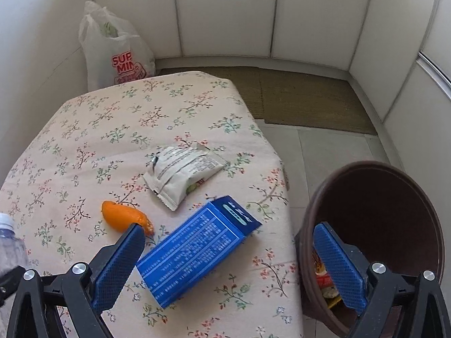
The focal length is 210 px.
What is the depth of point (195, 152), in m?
0.290
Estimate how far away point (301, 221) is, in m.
0.512
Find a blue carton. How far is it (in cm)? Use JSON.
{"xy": [197, 251], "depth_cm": 18.7}
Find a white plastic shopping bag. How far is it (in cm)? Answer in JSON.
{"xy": [112, 55], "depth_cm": 62.3}
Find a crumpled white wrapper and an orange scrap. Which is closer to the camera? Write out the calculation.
Crumpled white wrapper: pixel (183, 170), depth ≈ 26.7 cm
Orange scrap: pixel (126, 215), depth ≈ 22.2 cm
Depths: 22.2 < 26.7
Closer: orange scrap
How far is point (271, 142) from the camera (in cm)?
66.0
